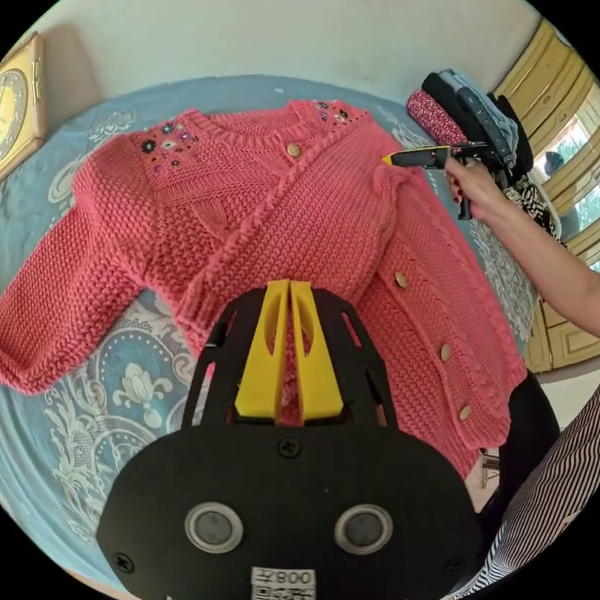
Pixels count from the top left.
Q1. Camera distance of the spot at pixel (248, 376) (cm)?
A1. 7.1cm

Q2. From the camera, how far is the spot at pixel (133, 437) (cm)?
A2. 13.2cm

Q3. How much distance separates the camera from the spot at pixel (231, 355) (cm)?
A3. 7.7cm

